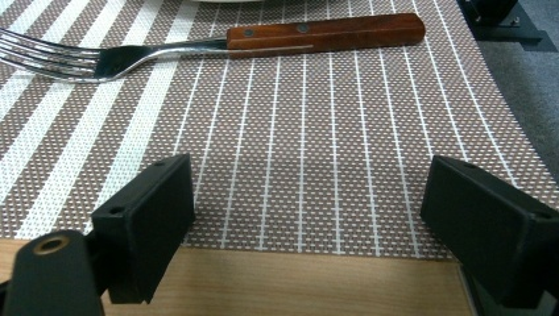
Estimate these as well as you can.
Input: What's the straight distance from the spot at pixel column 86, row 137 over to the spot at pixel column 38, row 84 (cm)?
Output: 4.6
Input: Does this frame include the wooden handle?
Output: yes
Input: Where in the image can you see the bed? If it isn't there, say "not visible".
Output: not visible
